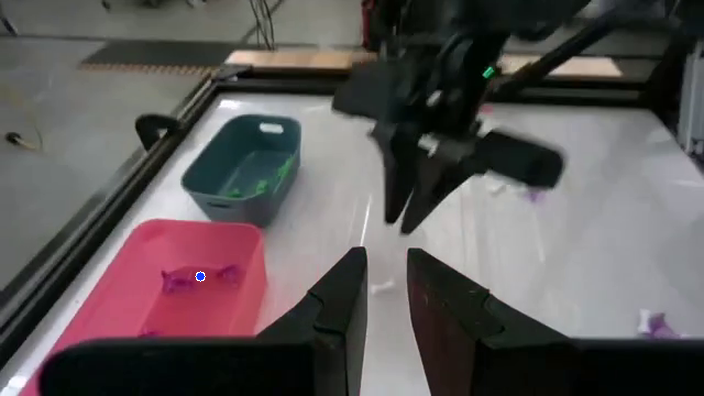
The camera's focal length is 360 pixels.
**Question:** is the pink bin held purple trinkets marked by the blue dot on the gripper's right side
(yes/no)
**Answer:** no

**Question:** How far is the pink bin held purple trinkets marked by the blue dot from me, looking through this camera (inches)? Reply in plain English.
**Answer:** Approximately 14.4 inches.

